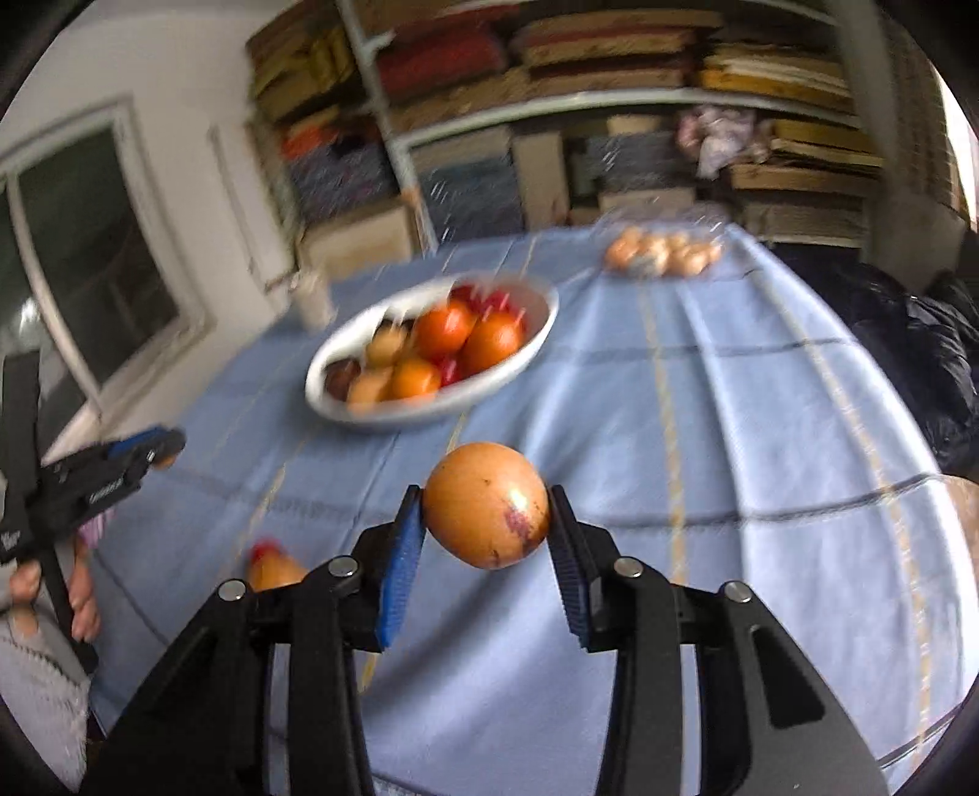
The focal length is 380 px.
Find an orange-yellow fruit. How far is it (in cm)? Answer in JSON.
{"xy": [484, 501], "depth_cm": 10.3}
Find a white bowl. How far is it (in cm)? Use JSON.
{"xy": [528, 294], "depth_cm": 38.0}
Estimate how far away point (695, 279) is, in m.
0.382
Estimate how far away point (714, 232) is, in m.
0.329
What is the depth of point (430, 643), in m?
0.163
